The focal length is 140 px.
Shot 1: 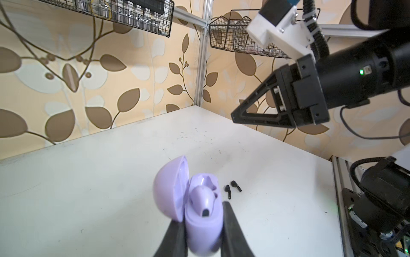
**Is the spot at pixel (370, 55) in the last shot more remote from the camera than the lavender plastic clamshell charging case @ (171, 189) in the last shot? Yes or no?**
yes

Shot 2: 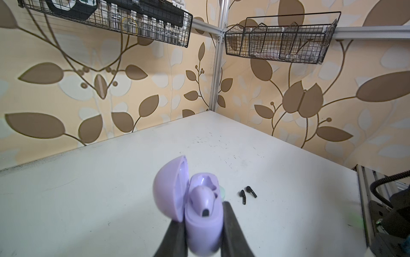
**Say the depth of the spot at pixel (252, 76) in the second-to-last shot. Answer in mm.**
713

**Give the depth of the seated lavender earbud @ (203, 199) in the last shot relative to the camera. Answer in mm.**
70

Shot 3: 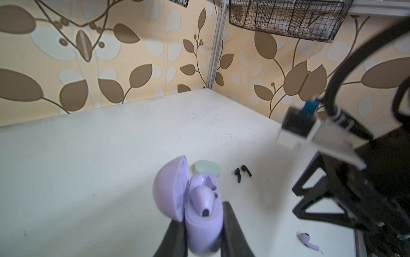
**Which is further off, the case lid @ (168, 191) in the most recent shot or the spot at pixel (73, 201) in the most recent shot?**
spot at pixel (73, 201) in the most recent shot

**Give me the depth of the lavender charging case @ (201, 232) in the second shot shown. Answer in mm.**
66

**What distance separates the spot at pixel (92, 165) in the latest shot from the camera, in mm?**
304

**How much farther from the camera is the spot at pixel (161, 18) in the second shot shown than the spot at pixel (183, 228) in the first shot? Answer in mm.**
320

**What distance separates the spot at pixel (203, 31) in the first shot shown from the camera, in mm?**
771

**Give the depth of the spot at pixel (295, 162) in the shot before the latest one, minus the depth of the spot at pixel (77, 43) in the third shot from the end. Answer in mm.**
104

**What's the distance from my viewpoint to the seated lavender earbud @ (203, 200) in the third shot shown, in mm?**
70

